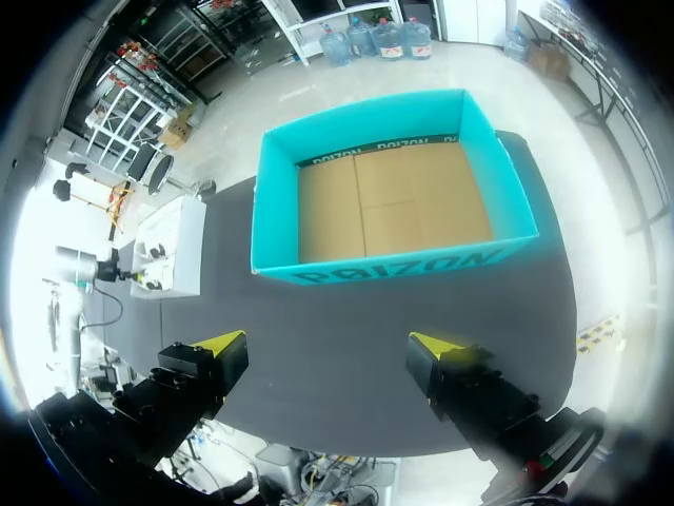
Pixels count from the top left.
[request] Please estimate how far the surface at 200,307 lies from the teal box near 384,264. Answer in inches.
[reply] 21.1
[request] Which is nearer to the camera, would you say: the teal box near 384,264 or the surface at 246,130?
[reply] teal box near 384,264
[request] So how far away from us is the surface at 278,134 in this picture? Answer in inches.
[reply] 15.3
[request] I'm wondering how far the surface at 152,155 is from the surface at 211,230. Answer in inches.
[reply] 62.3
[request] Which sits closer to the camera, the surface at 211,230 or the surface at 152,155, in this frame?
[reply] surface at 211,230
[request] What's the distance to the surface at 298,253 from the camera position? Answer in inches.
[reply] 18.1
[request] Checking: how far is the surface at 200,307 from my camera right now? Answer in inches.
[reply] 21.7
